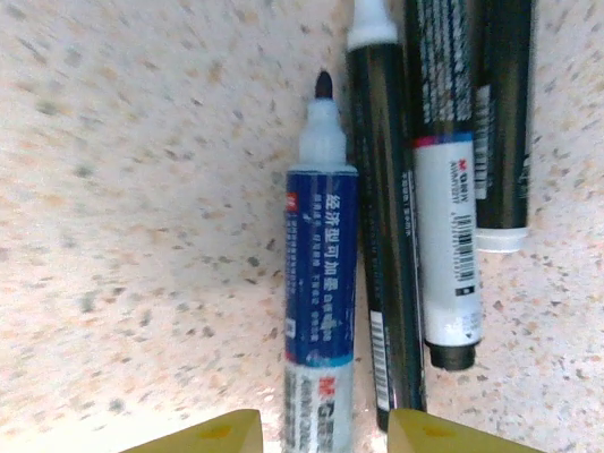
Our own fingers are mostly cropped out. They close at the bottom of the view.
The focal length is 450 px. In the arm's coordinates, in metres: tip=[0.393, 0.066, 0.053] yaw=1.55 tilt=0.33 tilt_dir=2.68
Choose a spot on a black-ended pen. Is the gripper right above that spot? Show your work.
Black-ended pen: at (374, 50)
Where the gripper would land: (311, 384)
Offset right in the image ≈ 0.018 m
Offset up in the image ≈ 0.084 m
Image right, in the arm's axes = (cos(yaw), sin(yaw)) = (cos(1.55), sin(1.55)) = (0.021, 1.000)
Image up, in the arm's axes = (-sin(yaw), cos(yaw)) = (-1.000, 0.021)
Move = offset right * image right + offset up * image up = 0.018 * (0.021, 1.000) + 0.084 * (-1.000, 0.021) = (-0.084, 0.020) m
Target = tip + move = (0.393, 0.066) + (-0.084, 0.020) = (0.309, 0.086) m
Length of the move = sqrt((-0.084)^2 + 0.020^2) = 0.086 m
Lined up (within 0.02 m)? 0.086 >= 0.02, so no
